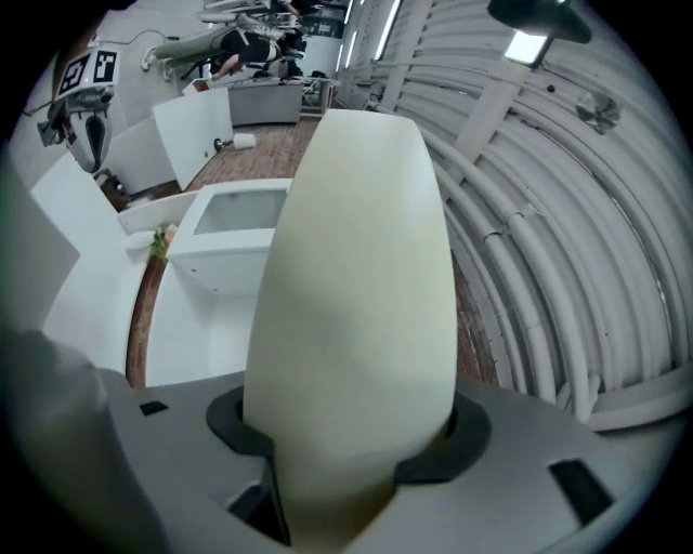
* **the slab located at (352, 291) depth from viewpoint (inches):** 2.4
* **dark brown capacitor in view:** nope
